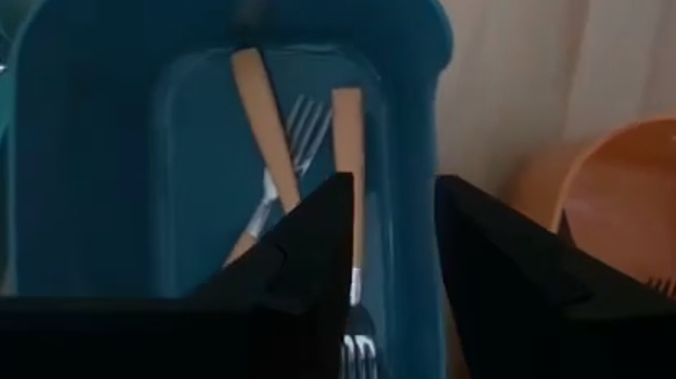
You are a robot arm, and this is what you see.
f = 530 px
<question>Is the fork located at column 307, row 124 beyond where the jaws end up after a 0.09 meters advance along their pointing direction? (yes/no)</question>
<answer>yes</answer>
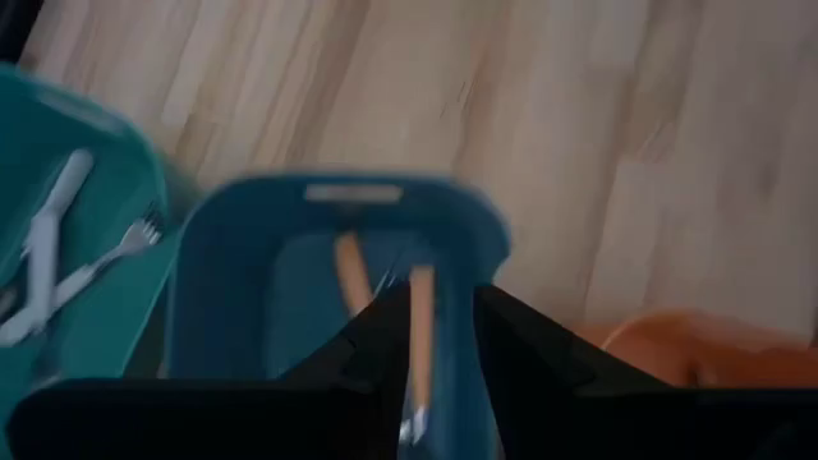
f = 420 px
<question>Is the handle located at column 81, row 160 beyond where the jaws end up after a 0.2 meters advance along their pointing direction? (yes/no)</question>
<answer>yes</answer>
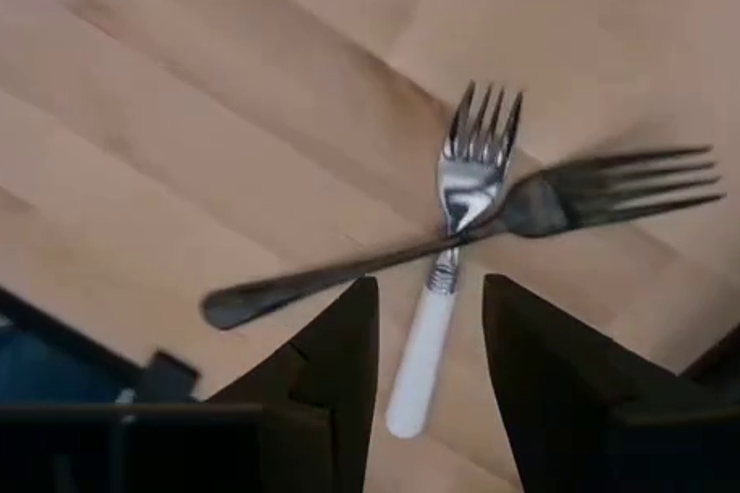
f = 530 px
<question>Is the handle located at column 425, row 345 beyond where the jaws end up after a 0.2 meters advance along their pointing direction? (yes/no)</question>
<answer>no</answer>
